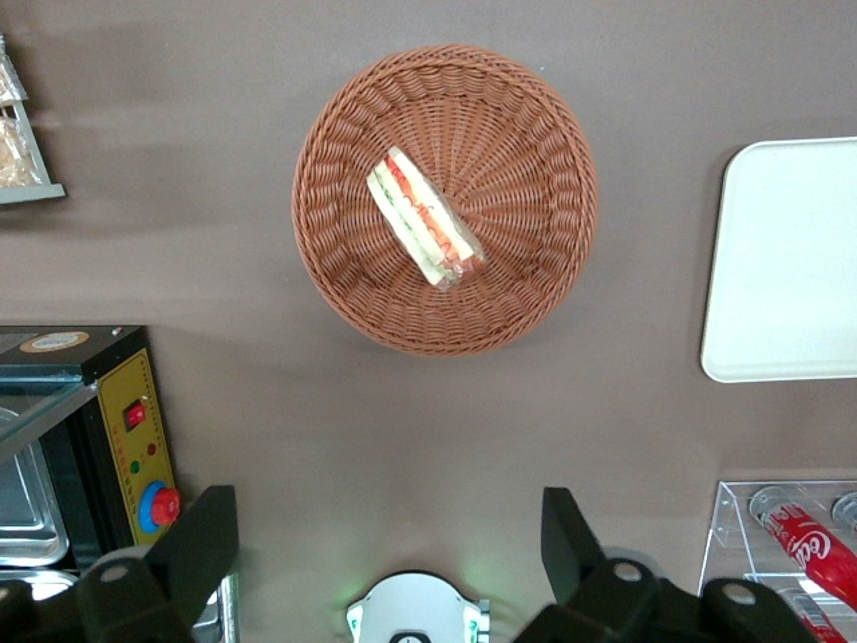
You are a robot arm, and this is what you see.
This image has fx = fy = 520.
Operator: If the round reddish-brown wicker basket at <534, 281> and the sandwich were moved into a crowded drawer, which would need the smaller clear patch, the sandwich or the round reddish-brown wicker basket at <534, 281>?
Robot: The sandwich
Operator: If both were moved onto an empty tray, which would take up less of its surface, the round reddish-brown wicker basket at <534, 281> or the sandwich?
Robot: The sandwich
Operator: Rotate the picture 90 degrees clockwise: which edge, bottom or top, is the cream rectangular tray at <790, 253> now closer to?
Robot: Bottom
